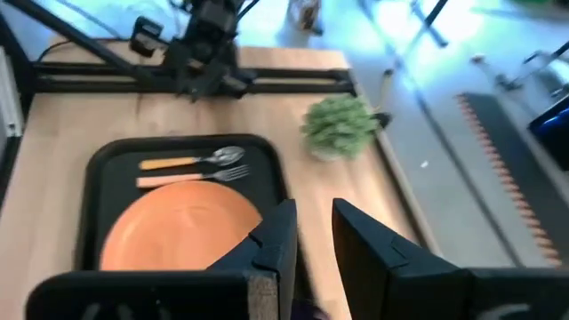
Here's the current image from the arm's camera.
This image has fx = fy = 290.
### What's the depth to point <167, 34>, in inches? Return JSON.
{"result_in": 30.5}

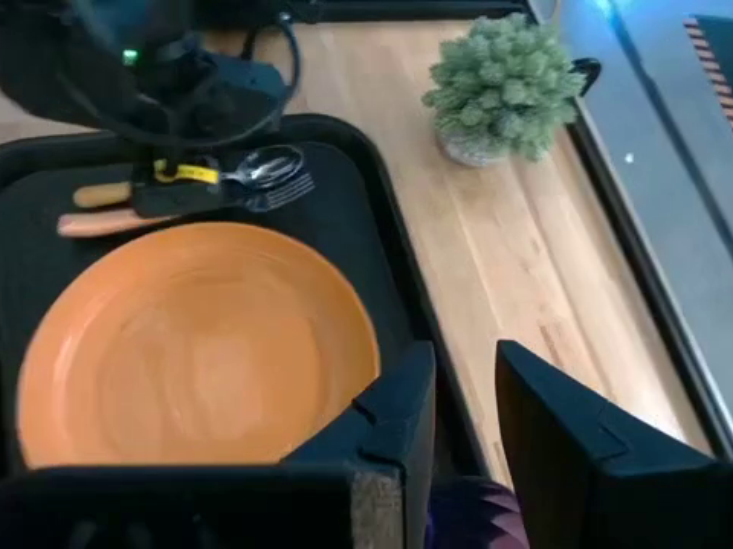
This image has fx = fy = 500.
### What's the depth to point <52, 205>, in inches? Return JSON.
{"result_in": 17.6}

